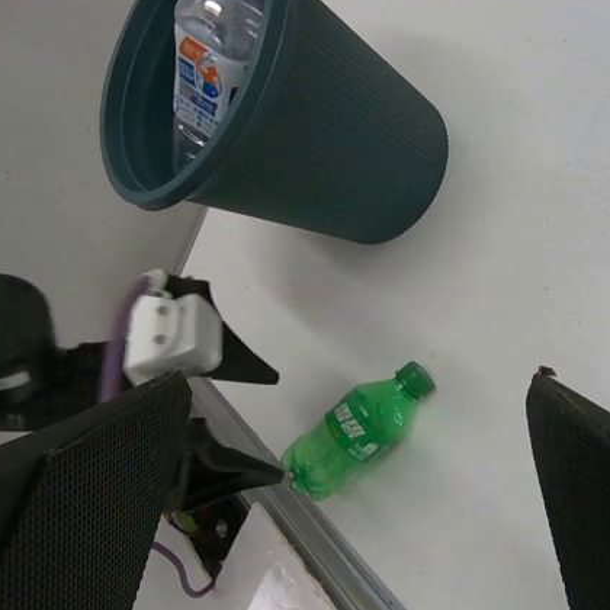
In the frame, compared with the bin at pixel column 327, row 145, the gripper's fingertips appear lower.
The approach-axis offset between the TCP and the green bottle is 16.6 cm.
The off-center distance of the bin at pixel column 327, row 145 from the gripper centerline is 3.6 cm to the left.
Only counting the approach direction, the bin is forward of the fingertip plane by 29.1 cm.
